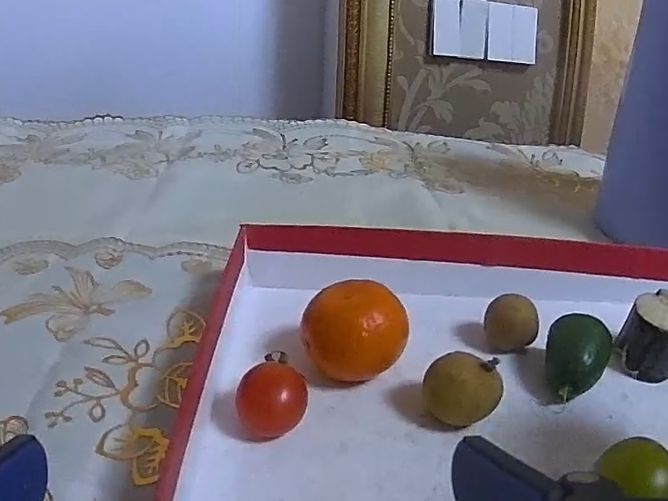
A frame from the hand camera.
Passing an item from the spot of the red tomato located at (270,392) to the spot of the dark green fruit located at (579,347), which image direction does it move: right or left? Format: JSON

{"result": "right"}

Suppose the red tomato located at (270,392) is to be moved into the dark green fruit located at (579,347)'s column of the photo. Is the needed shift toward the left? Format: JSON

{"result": "no"}

